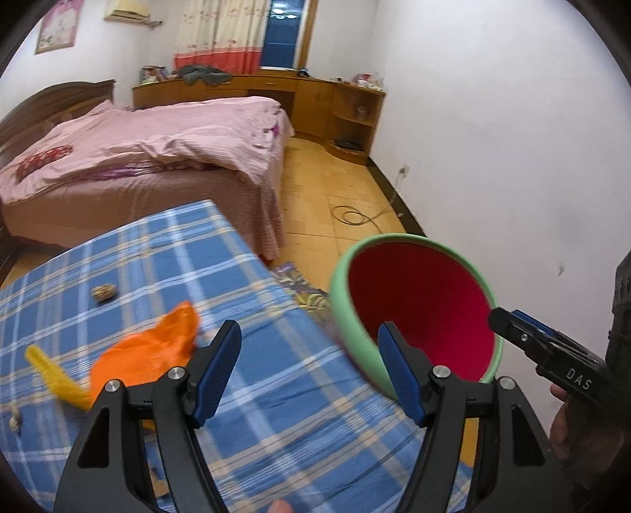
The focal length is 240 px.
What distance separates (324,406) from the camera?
173 mm

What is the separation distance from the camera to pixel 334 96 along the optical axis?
213.2cm

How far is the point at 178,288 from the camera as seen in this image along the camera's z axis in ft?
0.781

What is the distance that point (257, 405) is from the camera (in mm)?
166

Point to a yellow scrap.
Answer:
(55, 375)

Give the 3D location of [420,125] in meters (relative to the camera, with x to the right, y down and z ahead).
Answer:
(0.707, -0.883, 1.289)

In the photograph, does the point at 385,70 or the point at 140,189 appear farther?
the point at 385,70

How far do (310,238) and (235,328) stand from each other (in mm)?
1173

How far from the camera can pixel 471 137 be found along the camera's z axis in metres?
0.847

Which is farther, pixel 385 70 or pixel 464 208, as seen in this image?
pixel 385 70

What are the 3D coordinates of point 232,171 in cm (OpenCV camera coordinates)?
(-24.7, -27.5, 68.3)

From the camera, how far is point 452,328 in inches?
13.44

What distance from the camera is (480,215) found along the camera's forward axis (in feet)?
2.746

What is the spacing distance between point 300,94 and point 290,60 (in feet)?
2.482

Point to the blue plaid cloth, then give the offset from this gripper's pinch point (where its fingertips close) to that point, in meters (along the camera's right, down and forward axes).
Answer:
(166, 276), offset (-0.170, -0.017, 0.116)

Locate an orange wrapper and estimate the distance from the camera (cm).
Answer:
(150, 355), 14.8 cm

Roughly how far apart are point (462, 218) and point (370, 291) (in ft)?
2.882

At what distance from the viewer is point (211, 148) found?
640 millimetres

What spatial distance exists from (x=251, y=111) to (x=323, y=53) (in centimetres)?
218.6

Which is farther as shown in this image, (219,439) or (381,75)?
(381,75)

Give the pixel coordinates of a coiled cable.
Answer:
[353,216]
